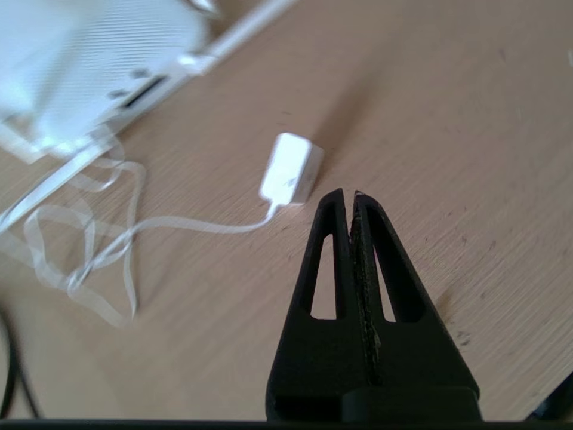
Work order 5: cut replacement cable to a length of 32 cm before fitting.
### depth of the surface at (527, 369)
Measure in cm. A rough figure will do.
The surface at (527, 369) sits about 28 centimetres away.

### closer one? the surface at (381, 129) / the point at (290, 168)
The point at (290, 168) is the nearer one.

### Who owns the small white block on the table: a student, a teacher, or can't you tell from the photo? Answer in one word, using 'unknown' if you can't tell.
Unknown

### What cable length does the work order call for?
The work order calls for a cable length of 32 cm.

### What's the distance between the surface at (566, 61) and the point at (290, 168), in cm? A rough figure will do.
Straight line: 29 centimetres.

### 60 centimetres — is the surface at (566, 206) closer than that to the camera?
yes

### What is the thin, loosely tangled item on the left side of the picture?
A white cord

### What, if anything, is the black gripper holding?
The gripper isn't holding anything.

